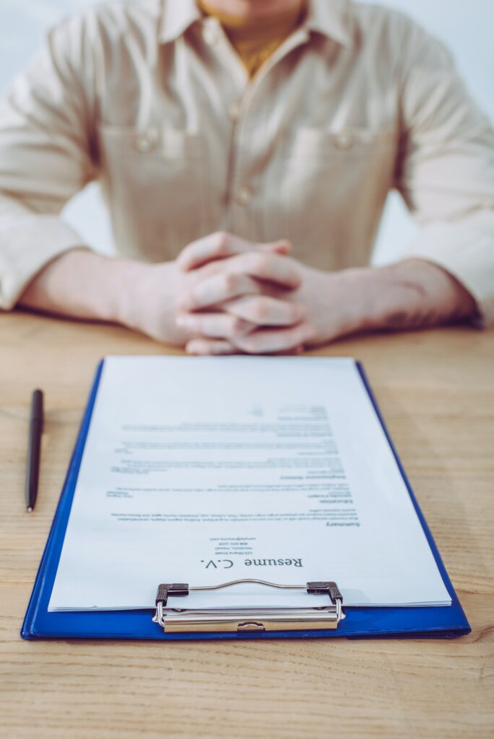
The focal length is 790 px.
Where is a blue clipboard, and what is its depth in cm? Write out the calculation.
Position in the image: (150, 629)
Opposite edges: (39, 574), (461, 608)
Size in pixels = √((461 - 39)² + (608 - 574)²) = 423 px
Actual size ≈ 22.6 cm
Distance = focal length · actual size / size in pixels = 790 · 22.6 / 423 = 42.2 cm
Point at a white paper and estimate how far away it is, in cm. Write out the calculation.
Position in the image: (238, 490)
Opposite edges: (79, 478), (409, 501)
Size in pixels = √((409 - 79)² + (501 - 478)²) = 331 px
Actual size ≈ 21.1 cm
Distance = focal length · actual size / size in pixels = 790 · 21.1 / 331 = 50.4 cm
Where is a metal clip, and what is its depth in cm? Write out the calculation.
Position in the image: (248, 614)
Opposite edges: (155, 613), (341, 610)
Size in pixels = √((341 - 155)² + (613 - 610)²) = 186 px
Actual size ≈ 9.8 cm
Distance = focal length · actual size / size in pixels = 790 · 9.8 / 186 = 41.6 cm
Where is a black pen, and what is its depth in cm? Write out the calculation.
Position in the image: (33, 449)
Opposite edges: (30, 512), (37, 390)
Size in pixels = √((37 - 30)² + (512 - 390)²) = 122 px
Actual size ≈ 8.2 cm
Distance = focal length · actual size / size in pixels = 790 · 8.2 / 122 = 53.1 cm
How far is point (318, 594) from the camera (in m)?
0.432
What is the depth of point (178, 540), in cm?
46.1
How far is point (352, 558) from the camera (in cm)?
45.6
